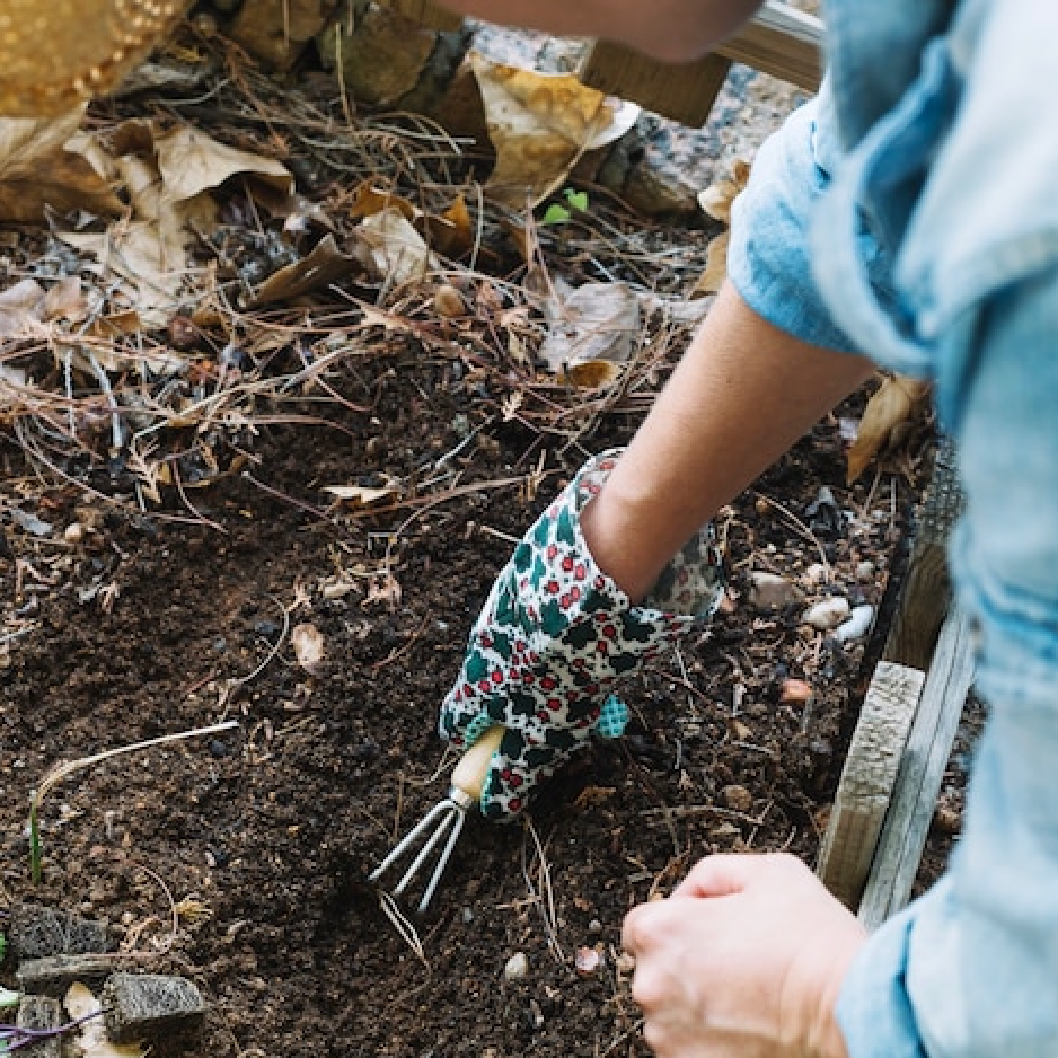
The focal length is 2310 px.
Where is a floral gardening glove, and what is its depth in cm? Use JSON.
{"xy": [565, 646], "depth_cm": 112.4}
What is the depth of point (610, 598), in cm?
110.4
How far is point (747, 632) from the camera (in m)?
1.287
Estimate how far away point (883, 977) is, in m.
0.780
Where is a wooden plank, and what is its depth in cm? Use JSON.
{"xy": [844, 883], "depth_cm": 105.6}
